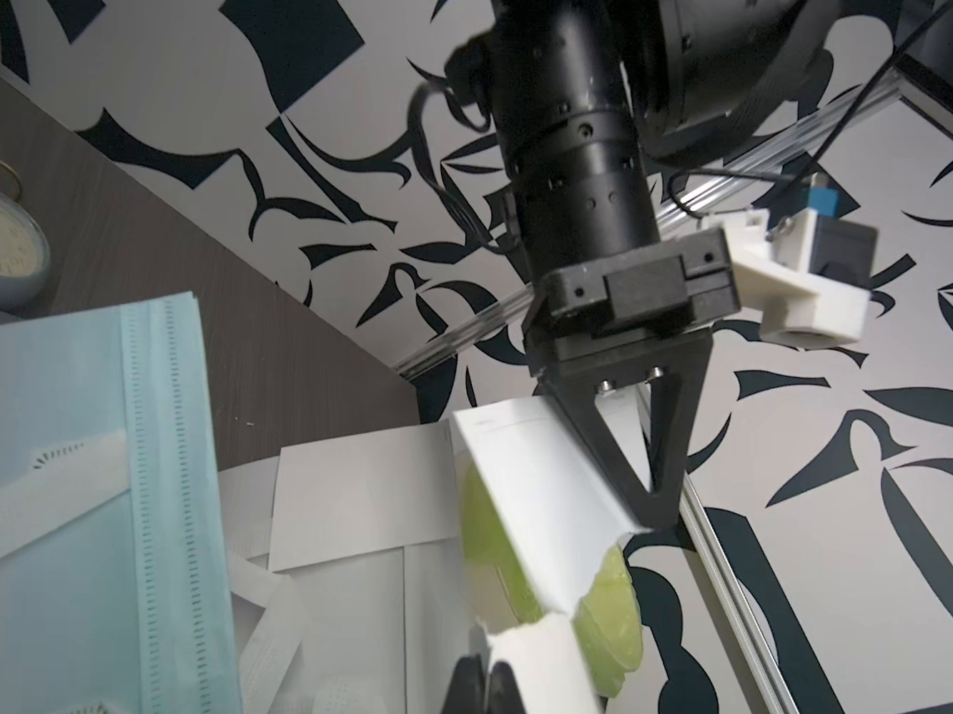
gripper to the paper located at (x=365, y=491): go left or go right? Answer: left
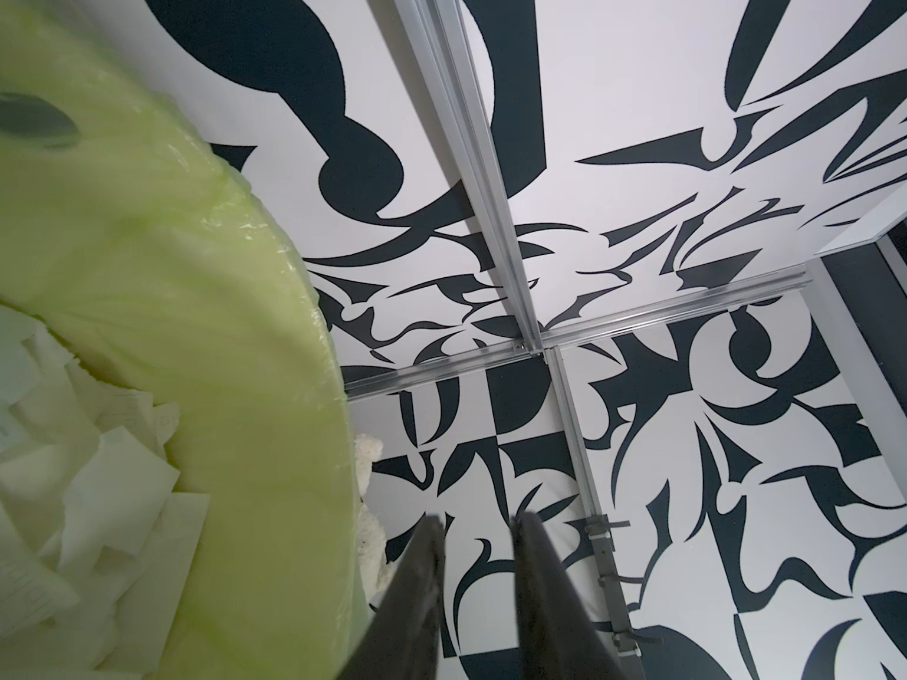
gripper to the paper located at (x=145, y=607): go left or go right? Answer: left
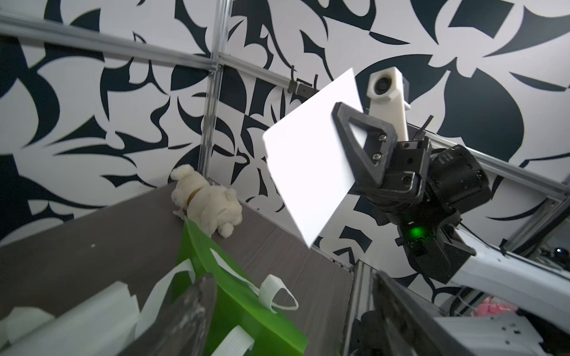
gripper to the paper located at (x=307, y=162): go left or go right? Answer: right
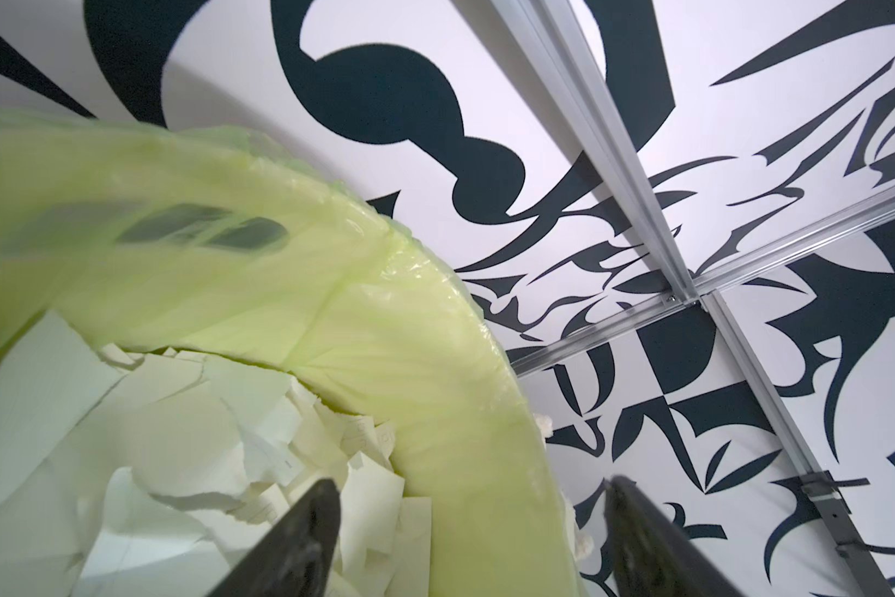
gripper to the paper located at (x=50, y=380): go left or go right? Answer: left
